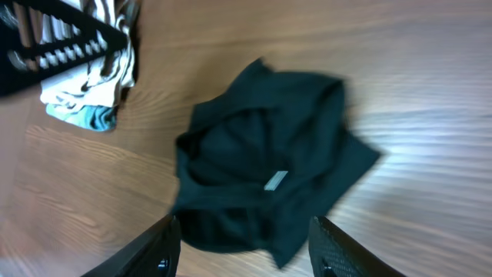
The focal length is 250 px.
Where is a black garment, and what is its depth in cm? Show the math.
Pixel: (267, 130)
Edge pixels: (190, 244), (333, 78)
Size in pixels = sqrt((333 - 190)^2 + (244 - 78)^2) = 219 px
True size ≈ 26.6 cm
Depth = focal length * true size / size in pixels = 250 * 26.6 / 219 = 30.4 cm
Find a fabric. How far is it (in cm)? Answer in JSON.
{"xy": [81, 91], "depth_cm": 50.6}
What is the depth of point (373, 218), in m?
0.269
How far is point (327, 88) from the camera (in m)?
0.252
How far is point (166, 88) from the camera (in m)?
0.468
